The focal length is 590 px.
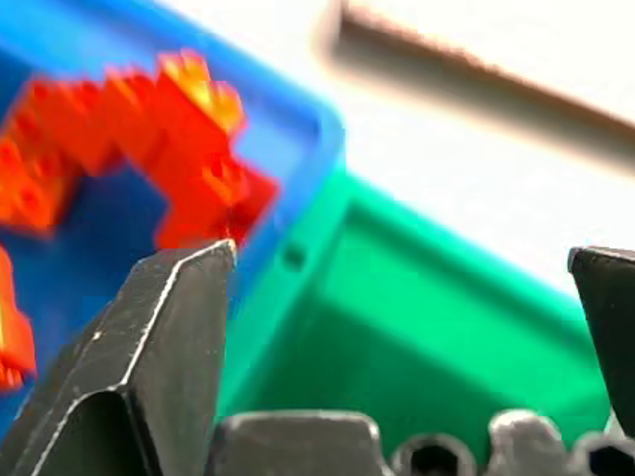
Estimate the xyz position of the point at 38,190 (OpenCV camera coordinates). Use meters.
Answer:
(-0.098, -0.017, 0.215)

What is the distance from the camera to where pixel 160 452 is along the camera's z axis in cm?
6.5

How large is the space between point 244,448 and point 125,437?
1.6 centimetres

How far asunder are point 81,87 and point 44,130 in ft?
0.08

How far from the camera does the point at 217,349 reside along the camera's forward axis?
9.2cm

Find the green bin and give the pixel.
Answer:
(400, 340)

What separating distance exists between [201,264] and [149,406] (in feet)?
0.09

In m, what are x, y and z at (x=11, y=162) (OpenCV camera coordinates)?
(-0.107, -0.026, 0.215)

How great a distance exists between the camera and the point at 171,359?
0.232ft

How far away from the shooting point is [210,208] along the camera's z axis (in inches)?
7.38

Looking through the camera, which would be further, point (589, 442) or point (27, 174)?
point (27, 174)

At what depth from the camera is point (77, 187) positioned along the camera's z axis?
224 millimetres

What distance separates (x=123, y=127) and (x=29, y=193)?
1.96 inches

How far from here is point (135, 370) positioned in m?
0.06

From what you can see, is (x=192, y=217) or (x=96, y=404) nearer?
(x=96, y=404)

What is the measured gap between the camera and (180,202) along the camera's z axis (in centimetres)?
19.4

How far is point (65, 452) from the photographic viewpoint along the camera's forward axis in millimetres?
56
